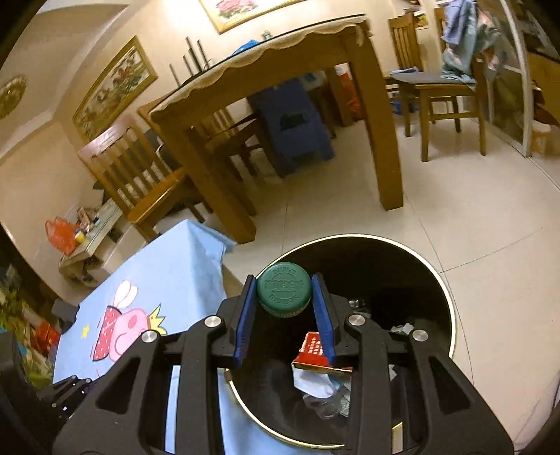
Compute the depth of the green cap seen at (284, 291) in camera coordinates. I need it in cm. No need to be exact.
11
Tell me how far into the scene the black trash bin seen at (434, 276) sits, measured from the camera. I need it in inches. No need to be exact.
7
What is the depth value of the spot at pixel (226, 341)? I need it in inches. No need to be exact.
3
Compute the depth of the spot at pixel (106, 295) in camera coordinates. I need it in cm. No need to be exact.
35
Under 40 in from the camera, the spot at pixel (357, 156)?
Nope
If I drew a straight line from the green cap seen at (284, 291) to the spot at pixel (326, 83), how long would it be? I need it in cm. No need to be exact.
191
